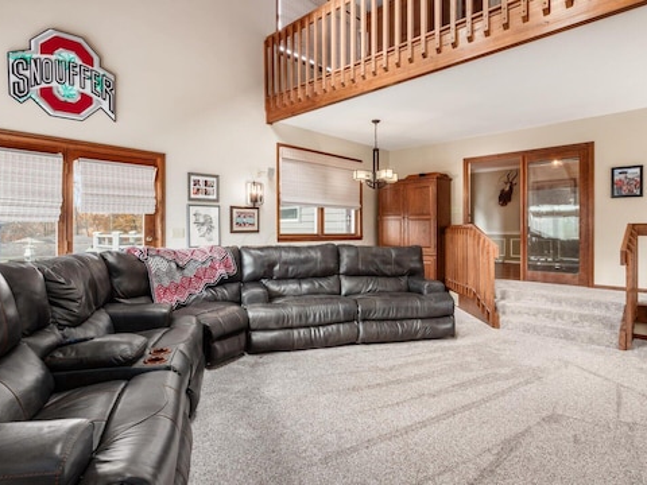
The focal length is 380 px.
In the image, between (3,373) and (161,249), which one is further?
(161,249)

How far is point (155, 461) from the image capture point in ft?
3.93

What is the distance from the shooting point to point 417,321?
4.23 metres

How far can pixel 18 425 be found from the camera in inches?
44.9

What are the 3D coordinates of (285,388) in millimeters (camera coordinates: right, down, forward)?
(-296, 1133, 2949)

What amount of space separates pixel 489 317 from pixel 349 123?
3479 millimetres

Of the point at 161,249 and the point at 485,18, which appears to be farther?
the point at 161,249

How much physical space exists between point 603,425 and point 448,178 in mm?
5060

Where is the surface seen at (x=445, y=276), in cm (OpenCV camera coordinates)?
(216, 61, 671)

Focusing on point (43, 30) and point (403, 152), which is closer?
point (43, 30)

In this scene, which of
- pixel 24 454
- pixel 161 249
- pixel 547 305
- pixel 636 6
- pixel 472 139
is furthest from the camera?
pixel 472 139

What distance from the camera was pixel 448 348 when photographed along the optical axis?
3981mm

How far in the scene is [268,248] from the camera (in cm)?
470

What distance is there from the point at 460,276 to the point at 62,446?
5791mm

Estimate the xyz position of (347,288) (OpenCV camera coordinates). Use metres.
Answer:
(0.30, 0.58, 4.75)

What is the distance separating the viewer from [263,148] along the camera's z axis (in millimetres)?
5734

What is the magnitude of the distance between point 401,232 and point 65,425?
6451 millimetres

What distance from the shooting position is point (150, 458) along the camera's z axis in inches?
47.0

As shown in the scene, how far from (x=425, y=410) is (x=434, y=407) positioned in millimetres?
86

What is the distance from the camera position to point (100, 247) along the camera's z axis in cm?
423

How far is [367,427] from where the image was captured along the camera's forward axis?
7.66 feet

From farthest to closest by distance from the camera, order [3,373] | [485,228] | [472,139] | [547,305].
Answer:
[485,228] → [472,139] → [547,305] → [3,373]

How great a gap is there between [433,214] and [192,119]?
4137mm
